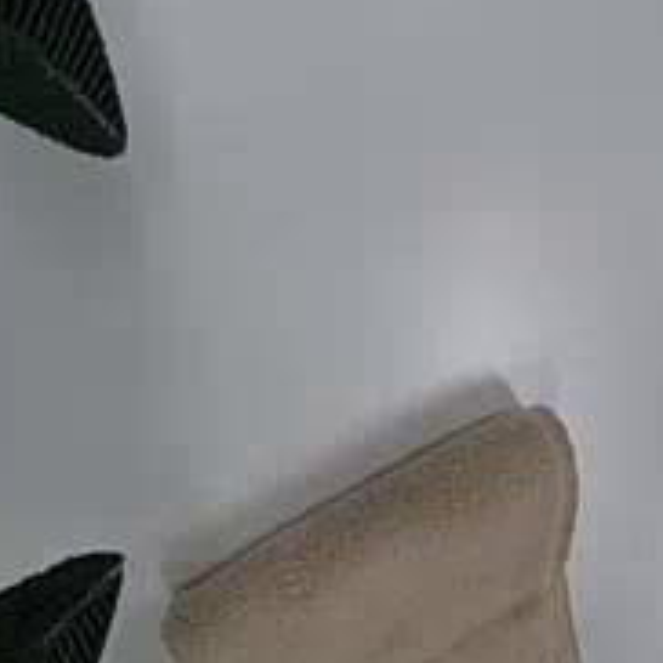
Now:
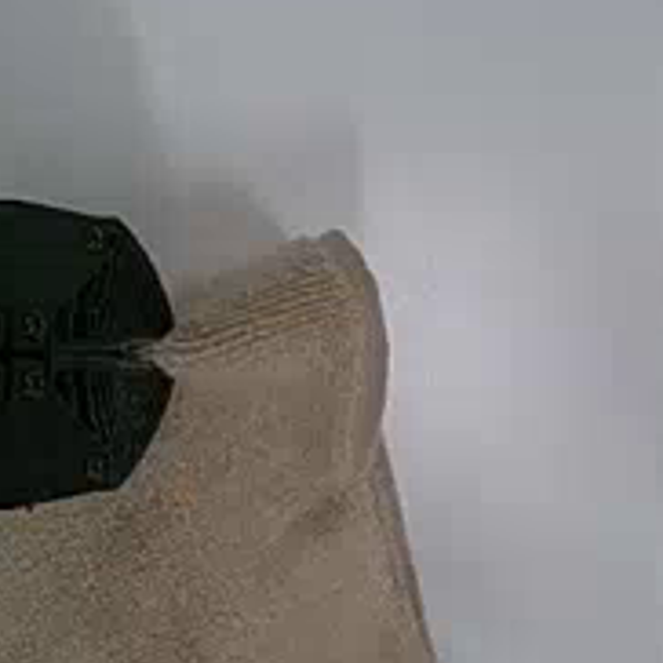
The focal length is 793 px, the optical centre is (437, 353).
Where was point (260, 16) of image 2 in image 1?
[522, 261]
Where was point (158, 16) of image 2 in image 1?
[466, 268]
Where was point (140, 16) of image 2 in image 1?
[456, 269]
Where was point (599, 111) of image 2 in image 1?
out of view
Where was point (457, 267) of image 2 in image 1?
[616, 413]
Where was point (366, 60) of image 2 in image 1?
[579, 280]
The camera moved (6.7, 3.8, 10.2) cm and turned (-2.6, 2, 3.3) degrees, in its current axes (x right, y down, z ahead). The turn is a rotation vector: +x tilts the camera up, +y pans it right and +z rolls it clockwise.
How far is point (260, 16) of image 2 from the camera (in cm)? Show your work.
Same point in image 1: (522, 261)
Lens distortion: small
Without the rotation = (522, 261) rotated by (2.6, -2, -3.3) degrees = (488, 221)
Disparity in x = 488 - 260 = 228 px
Pixels from centre = 488 - 437 = 51 px
Depth = (focal length × move right - pixels from centre × move ahead) / disparity = (793 × 6.7 - 51 × 10.2) / 228 = (5313.1 - 520.2) / 228 = 4792.9 / 228 = 21.0 cm
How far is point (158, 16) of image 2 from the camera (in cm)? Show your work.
Same point in image 1: (466, 268)
Lens distortion: small
Without the rotation = (466, 268) rotated by (2.6, -2, -3.3) degrees = (432, 231)
Disparity in x = 432 - 158 = 274 px
Pixels from centre = 432 - 437 = -5 px
Depth = (focal length × move right - pixels from centre × move ahead) / disparity = (793 × 6.7 - (-5) × 10.2) / 274 = (5313.1 - (-51)) / 274 = 5364.1 / 274 = 19.6 cm
